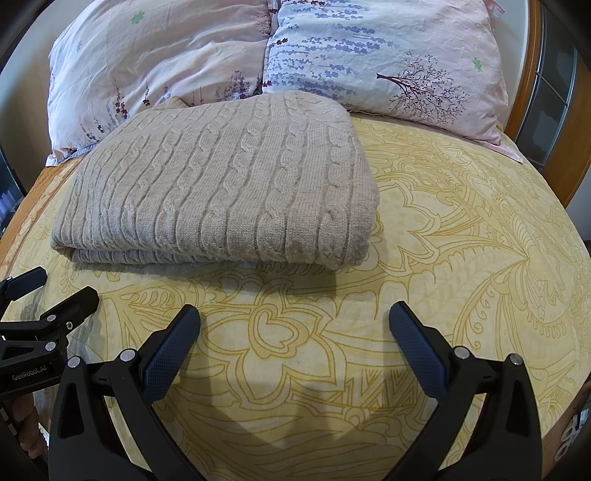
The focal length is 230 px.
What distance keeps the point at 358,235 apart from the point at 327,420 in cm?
8.5

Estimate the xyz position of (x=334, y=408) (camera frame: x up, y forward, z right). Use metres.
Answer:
(-0.077, 0.082, 0.018)

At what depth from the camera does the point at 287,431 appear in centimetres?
7.6

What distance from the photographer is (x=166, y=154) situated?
0.420 ft

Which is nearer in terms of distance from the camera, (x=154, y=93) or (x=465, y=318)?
(x=465, y=318)

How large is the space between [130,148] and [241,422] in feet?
0.624

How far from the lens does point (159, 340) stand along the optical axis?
74 millimetres

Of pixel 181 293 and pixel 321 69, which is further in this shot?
pixel 321 69

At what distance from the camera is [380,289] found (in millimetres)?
121

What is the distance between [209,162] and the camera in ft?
0.412

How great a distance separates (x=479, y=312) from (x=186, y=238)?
0.567ft

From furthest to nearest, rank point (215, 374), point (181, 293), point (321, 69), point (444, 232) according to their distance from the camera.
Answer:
1. point (321, 69)
2. point (444, 232)
3. point (181, 293)
4. point (215, 374)

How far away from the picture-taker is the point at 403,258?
0.133 meters

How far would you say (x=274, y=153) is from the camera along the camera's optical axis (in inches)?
5.10

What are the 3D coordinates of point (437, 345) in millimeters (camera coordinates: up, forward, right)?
(-40, 69, 55)

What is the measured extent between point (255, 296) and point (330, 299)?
41 millimetres

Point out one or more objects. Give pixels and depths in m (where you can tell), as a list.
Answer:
- beige cable-knit sweater (221, 188)
- yellow patterned bedspread (461, 229): 0.148 m

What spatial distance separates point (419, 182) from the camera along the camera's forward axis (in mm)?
182
